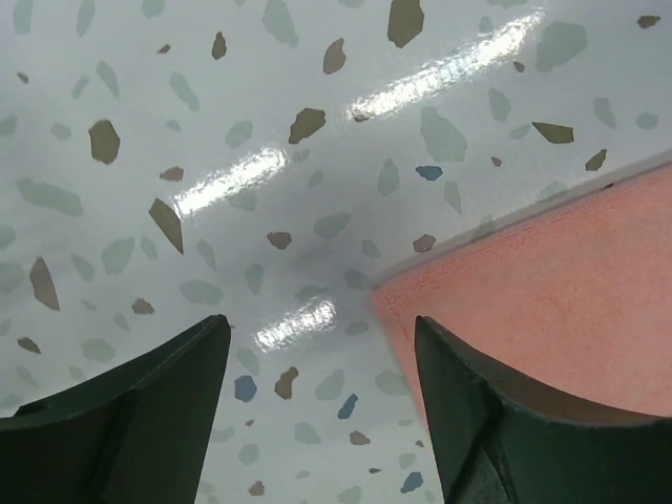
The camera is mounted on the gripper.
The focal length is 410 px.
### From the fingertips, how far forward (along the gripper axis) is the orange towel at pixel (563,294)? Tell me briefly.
0.031 m ahead.

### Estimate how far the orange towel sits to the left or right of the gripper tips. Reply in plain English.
0.111 m to the right to line up with the orange towel.

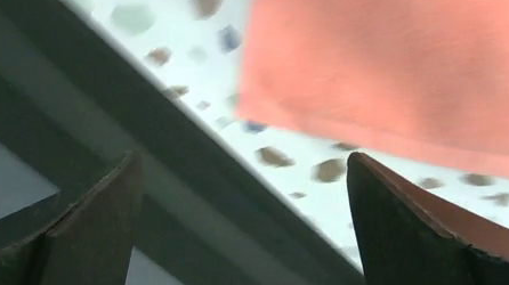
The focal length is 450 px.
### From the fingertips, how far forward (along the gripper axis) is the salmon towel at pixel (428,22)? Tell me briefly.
0.065 m ahead.

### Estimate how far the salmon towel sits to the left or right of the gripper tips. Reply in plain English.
0.076 m to the right to line up with the salmon towel.

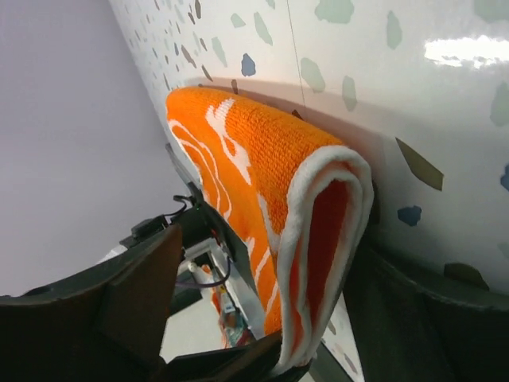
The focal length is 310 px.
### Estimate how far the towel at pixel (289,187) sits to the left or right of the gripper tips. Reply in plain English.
0.011 m to the right to line up with the towel.

